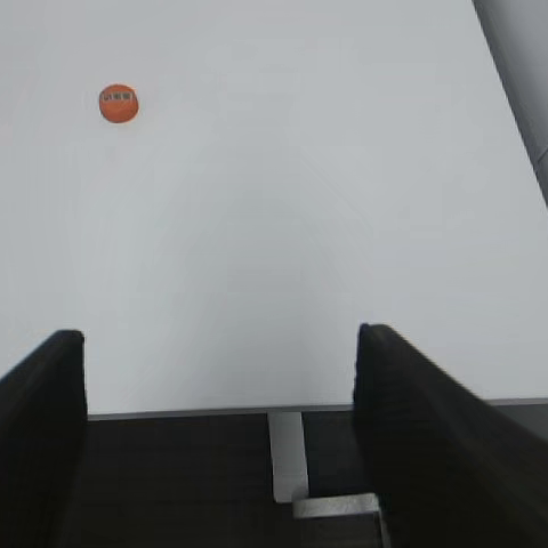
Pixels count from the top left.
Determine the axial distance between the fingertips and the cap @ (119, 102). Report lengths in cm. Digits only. 34.8
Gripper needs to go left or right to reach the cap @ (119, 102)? left
